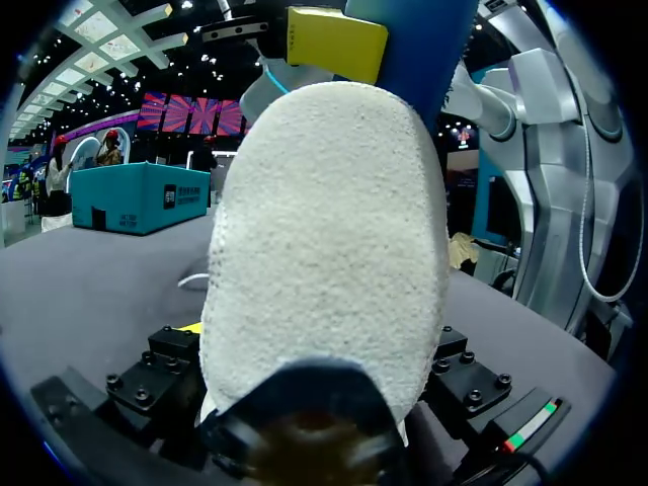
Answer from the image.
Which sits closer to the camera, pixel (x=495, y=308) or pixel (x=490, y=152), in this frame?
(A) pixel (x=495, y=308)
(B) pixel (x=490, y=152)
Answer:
A
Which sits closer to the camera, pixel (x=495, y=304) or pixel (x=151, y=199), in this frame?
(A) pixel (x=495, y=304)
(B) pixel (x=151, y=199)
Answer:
A
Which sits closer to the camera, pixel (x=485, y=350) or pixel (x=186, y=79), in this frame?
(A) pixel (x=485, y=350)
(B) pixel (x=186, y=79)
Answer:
A
